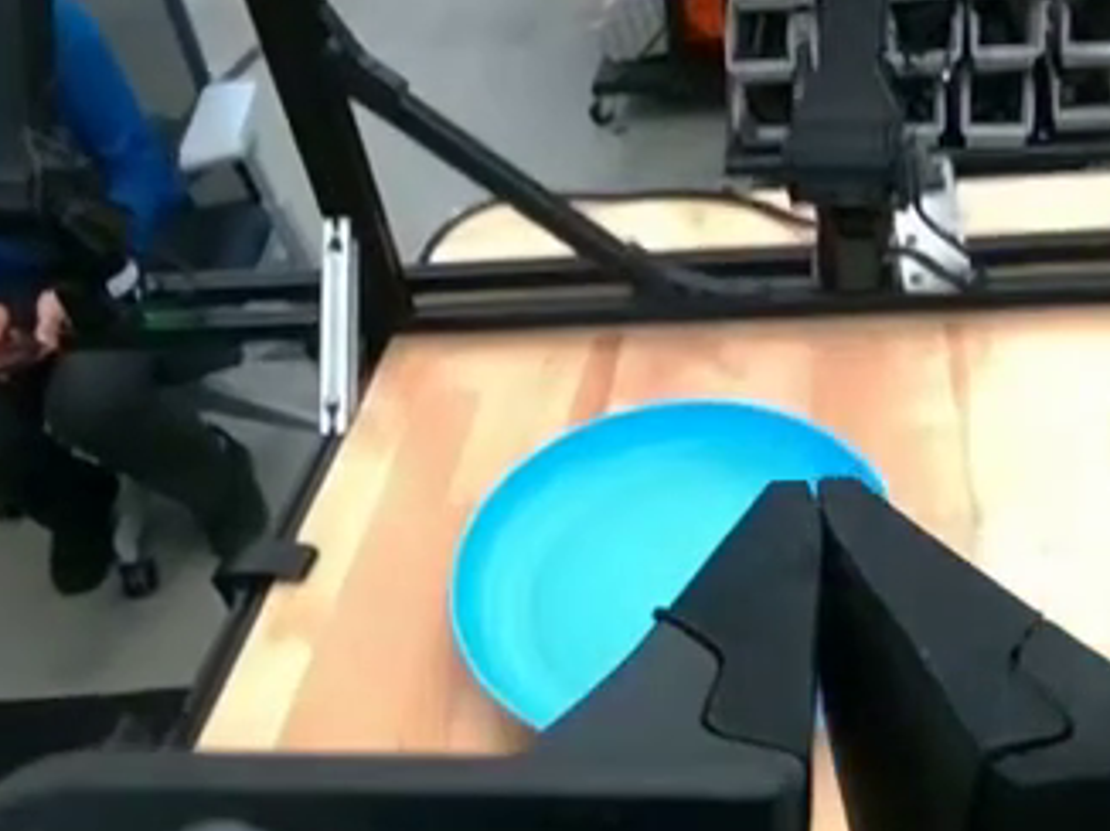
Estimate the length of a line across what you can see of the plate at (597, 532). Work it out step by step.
Physical size ≈ 23.1 cm
Edge pixels: (460, 646), (785, 415)
Size in the image = √((785 - 460)² + (646 - 415)²) = 399 px
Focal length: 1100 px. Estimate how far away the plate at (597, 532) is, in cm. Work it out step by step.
Depth = focal length · physical size / size in the image = 1100 · 23.1 / 399 = 63.7 cm
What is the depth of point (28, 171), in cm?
74.7
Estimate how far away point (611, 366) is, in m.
0.783
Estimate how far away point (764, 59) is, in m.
2.374
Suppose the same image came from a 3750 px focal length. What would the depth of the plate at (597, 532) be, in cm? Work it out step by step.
Depth = focal length · physical size / size in the image = 3750 · 23.1 / 399 = 217.1 cm
